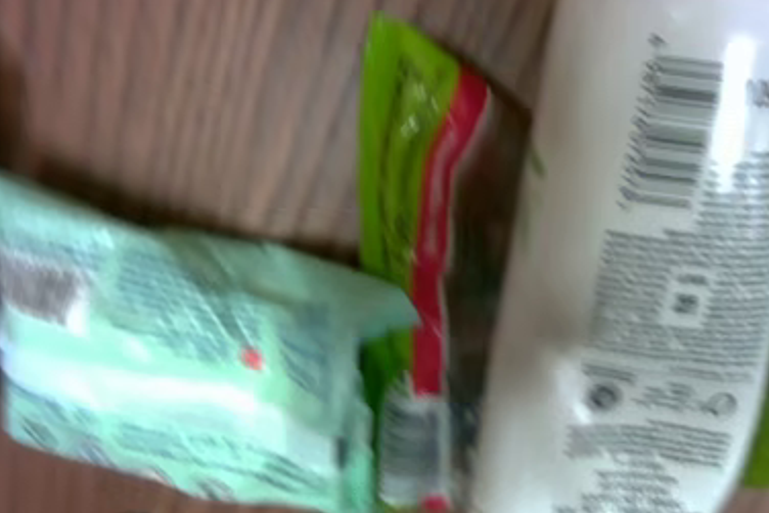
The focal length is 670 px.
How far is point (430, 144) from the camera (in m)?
0.156
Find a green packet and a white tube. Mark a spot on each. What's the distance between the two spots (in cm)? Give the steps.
Green packet: at (181, 334), depth ~ 17.1 cm
White tube: at (684, 50), depth ~ 11.6 cm
Gap in the image plane ~ 12.4 cm
Depth gap = 17.1 - 11.6 = 5.5 cm
Total distance = sqrt(gap in the image plane**2 + depth gap**2) = sqrt(12.4**2 + 5.5**2) = 13.6 cm
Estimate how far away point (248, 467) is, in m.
0.181
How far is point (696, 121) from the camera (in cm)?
12.0
